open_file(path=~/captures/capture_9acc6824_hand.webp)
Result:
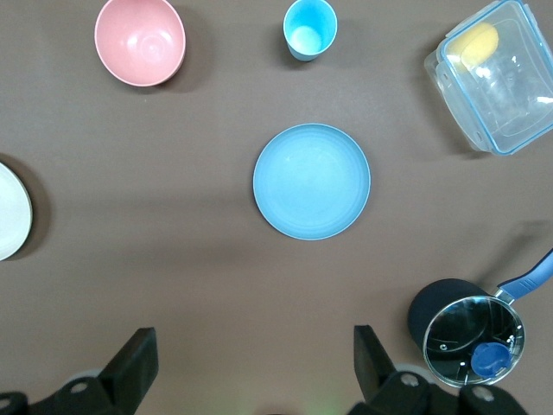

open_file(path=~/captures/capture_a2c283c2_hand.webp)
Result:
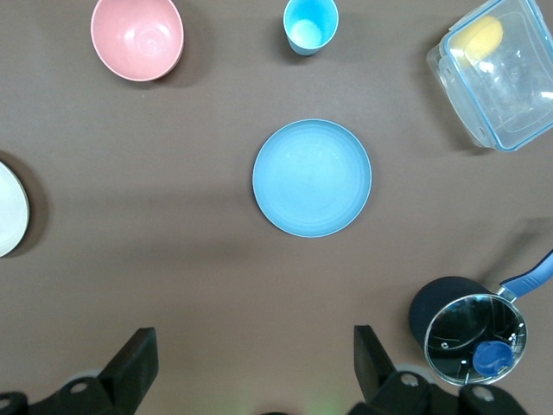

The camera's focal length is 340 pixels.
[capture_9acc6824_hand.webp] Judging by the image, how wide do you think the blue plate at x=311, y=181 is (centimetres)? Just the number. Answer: 20.3
